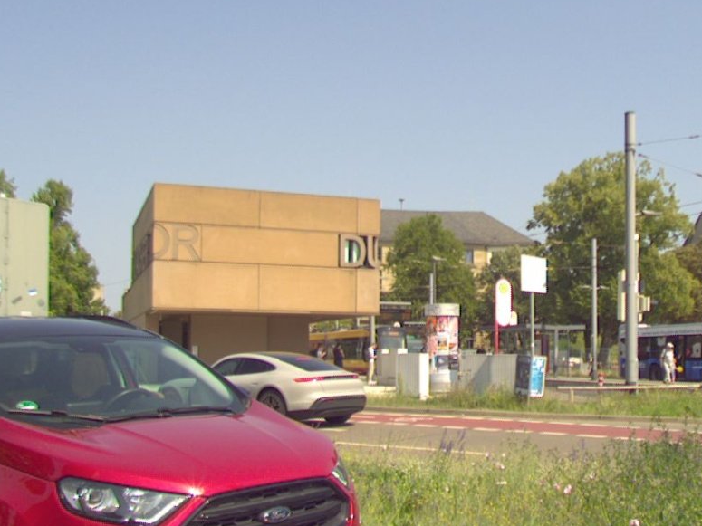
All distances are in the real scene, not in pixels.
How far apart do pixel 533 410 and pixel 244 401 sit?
1476 centimetres

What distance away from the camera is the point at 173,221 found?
3545cm

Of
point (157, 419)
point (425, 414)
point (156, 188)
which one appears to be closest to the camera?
point (157, 419)

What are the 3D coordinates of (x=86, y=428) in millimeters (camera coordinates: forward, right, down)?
(4020, -1150, 706)

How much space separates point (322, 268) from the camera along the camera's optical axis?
37.0 meters

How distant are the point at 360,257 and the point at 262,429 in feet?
109

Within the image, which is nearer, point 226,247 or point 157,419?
point 157,419

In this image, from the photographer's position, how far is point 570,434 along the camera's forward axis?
50.4 feet

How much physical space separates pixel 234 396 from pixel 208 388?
0.53ft

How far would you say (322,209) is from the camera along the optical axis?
37.2 m

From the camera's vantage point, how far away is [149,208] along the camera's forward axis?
36.4 meters

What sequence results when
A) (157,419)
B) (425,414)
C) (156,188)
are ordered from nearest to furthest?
(157,419) < (425,414) < (156,188)

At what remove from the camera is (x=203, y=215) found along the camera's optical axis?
118ft

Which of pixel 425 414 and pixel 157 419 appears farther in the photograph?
pixel 425 414

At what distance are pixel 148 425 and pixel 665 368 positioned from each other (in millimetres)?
35650

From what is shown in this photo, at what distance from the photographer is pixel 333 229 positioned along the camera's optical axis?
37328 mm

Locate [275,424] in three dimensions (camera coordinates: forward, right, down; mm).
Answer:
(4506, -371, 782)

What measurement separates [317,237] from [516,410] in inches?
748

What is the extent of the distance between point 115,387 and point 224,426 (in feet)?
6.15

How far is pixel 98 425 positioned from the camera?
13.3ft

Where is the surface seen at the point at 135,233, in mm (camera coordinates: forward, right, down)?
(44539, -10283, -1349)

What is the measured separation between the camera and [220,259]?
35.8m

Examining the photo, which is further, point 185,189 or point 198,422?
point 185,189
